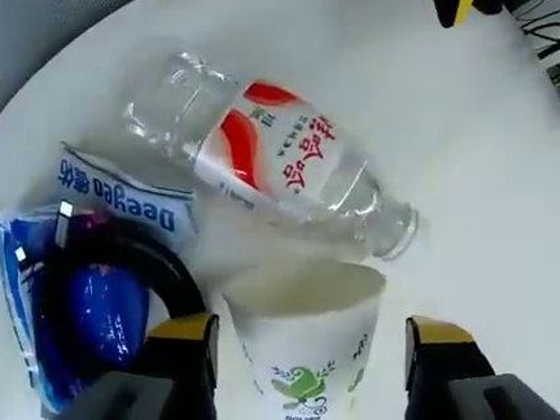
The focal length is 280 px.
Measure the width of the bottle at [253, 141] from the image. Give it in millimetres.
around 48 millimetres
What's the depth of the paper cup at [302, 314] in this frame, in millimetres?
around 88 millimetres
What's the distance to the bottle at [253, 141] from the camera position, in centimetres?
around 9.8 centimetres
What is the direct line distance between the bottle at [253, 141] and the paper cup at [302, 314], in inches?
around 2.5 inches
